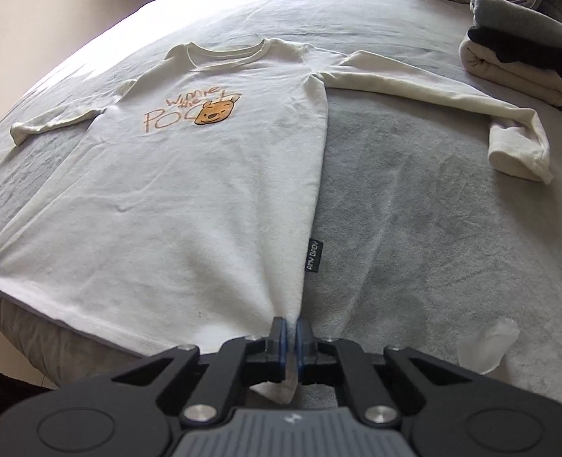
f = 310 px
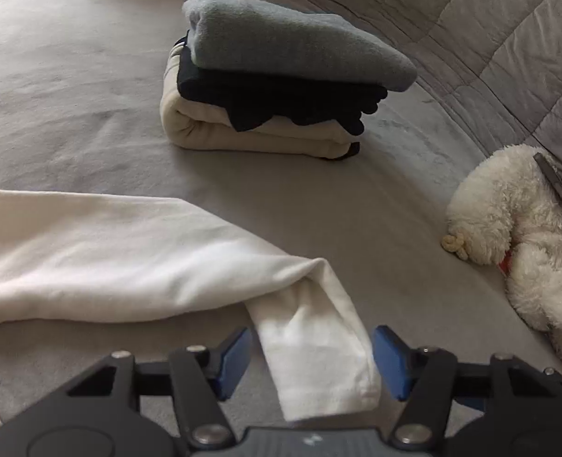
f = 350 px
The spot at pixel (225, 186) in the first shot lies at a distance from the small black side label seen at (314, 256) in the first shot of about 10 centimetres.
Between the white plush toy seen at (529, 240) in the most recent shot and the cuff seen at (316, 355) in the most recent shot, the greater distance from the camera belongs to the white plush toy.
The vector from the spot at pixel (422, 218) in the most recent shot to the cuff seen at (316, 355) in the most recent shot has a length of 22 centimetres.
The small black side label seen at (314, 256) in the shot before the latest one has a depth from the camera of 20 centimetres.
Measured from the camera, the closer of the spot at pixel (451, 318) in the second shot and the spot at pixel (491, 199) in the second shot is the spot at pixel (451, 318) in the second shot.
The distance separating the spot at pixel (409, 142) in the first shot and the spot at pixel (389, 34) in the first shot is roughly 35 centimetres.
